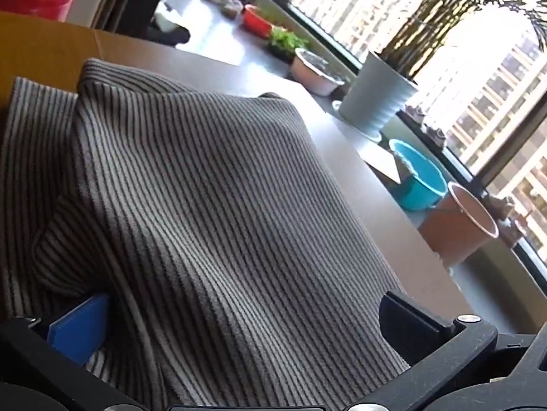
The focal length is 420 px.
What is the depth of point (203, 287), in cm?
15.1
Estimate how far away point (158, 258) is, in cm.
15.0
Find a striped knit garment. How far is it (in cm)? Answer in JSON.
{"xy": [245, 281], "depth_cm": 17.7}
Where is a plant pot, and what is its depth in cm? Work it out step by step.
Position in the image: (378, 94)
Opposite edges: (353, 82), (394, 113)
Apparent size = √((394 − 353)² + (113 − 82)²) = 51 px
Physical size ≈ 25.9 cm
Distance = focal length × physical size / apparent size = 420 × 25.9 / 51 = 213.3 cm
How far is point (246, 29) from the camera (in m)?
2.720
